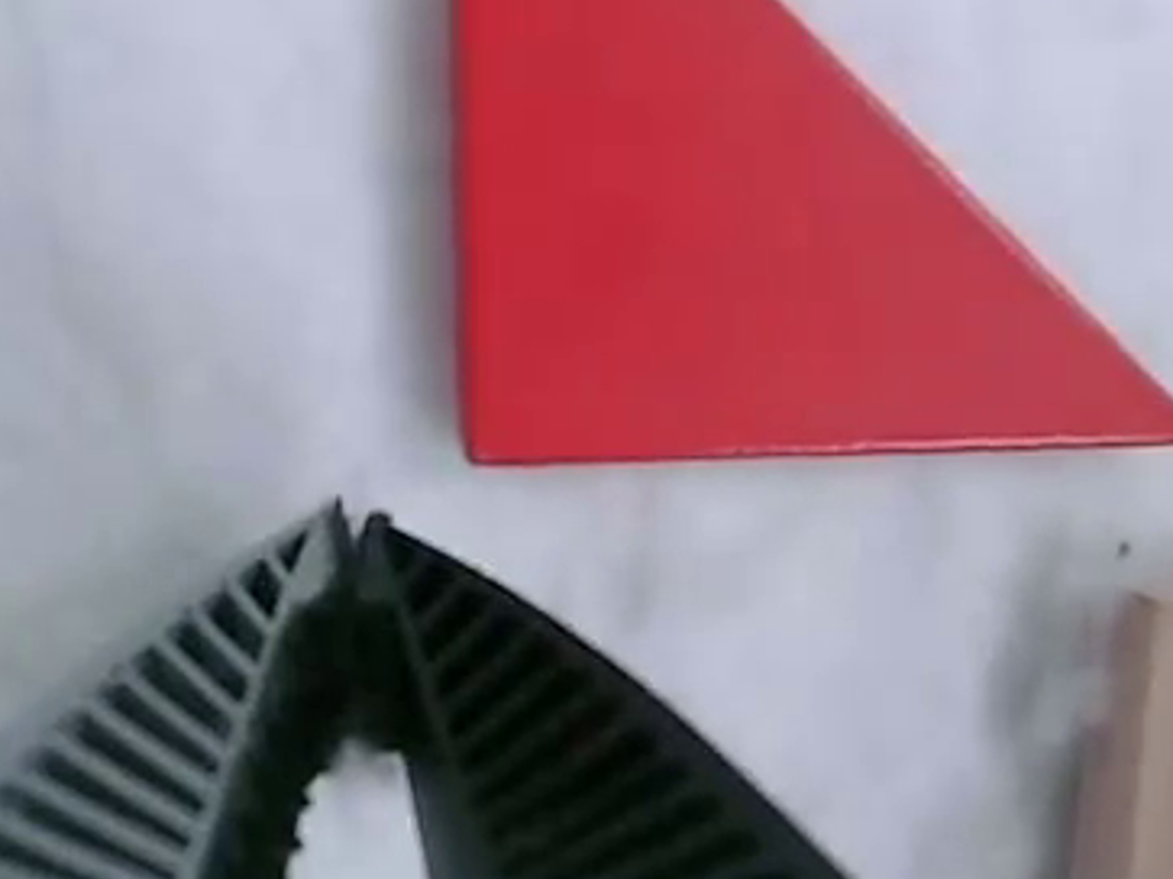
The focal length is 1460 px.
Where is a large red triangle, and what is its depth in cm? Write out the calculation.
Pixel: (722, 266)
Opposite edges: (465, 427), (835, 61)
Size in the image = √((835 - 465)² + (427 - 61)²) = 520 px
Real size ≈ 4.5 cm
Depth = focal length × real size / size in the image = 1460 × 4.5 / 520 = 12.6 cm
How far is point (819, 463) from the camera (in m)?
0.135
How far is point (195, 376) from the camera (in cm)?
13.0
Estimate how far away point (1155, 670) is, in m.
0.130
